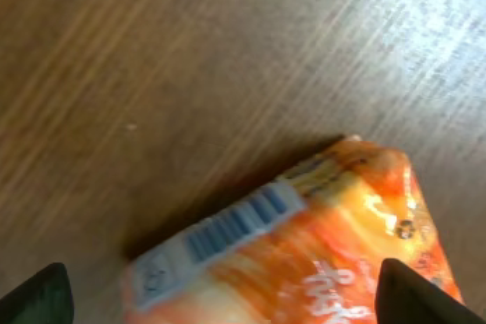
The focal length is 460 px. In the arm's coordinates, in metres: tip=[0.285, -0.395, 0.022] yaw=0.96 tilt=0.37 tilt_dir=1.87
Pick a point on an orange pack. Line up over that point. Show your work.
Orange pack: pixel (249, 292)
Going straight down, the gripper lands at: (219, 277)
Gap right in the picture ≈ 0.006 m
Gap up in the picture ≈ -0.003 m
Picture right, in the arm's axes = (cos(yaw), sin(yaw)) = (cos(0.96), sin(0.96)) = (0.574, 0.819)
Picture up, in the arm's axes = (-sin(yaw), cos(yaw)) = (-0.819, 0.574)
Move = gap right × picture right + gap up × picture up = 0.006 × (0.574, 0.819) + (-0.003) × (-0.819, 0.574) = (0.006, 0.003) m
Goal = tip + move = (0.285, -0.395) + (0.006, 0.003) = (0.291, -0.392) m
Length of the move = √(0.006² + 0.003²) = 0.007 m
Already lined up (within 0.02 m)? 0.007 < 0.02, so yes
